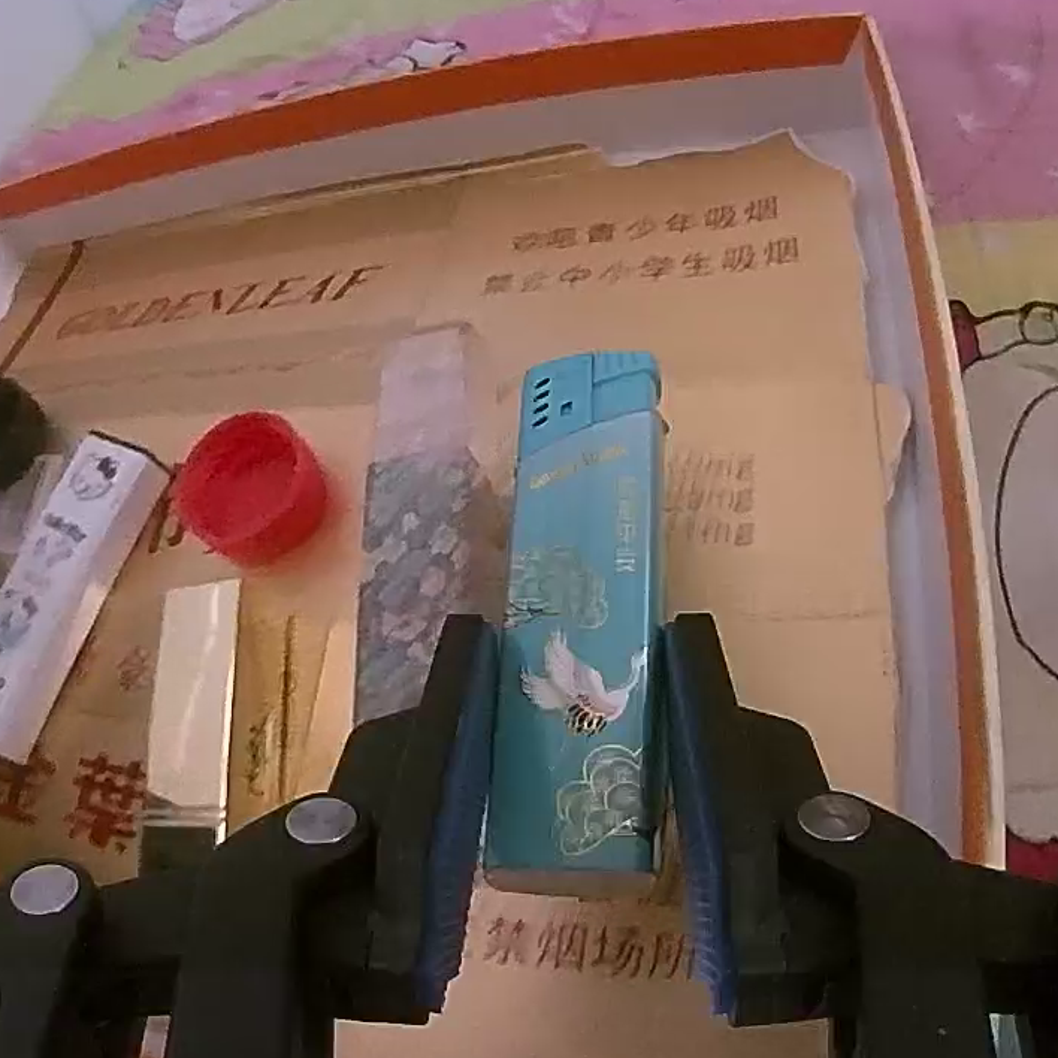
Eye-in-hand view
Operator: After mirroring the image horizontally, which of the two has the smaller x coordinate, the teal lighter or the red cap located at (x=248, y=489)?
Robot: The teal lighter.
Operator: If the red cap located at (x=248, y=489) is to end up where the teal lighter is now, must it go right or left in the camera view?
Robot: Right.
Operator: Assuming the red cap located at (x=248, y=489) and the teal lighter were identical in real size, which would cover fewer pixels, the teal lighter or the red cap located at (x=248, y=489)?
Robot: The red cap.
Operator: A robot must accept the correct claim about distance to the camera. Which does it accept: the red cap located at (x=248, y=489) is nearer or the teal lighter is nearer?
Robot: The teal lighter is nearer.
Operator: Suppose you tipped the photo onto its side so its top edge faced right. Which of the teal lighter or the red cap located at (x=248, y=489) would sit nearer the left edge?
Robot: The teal lighter.
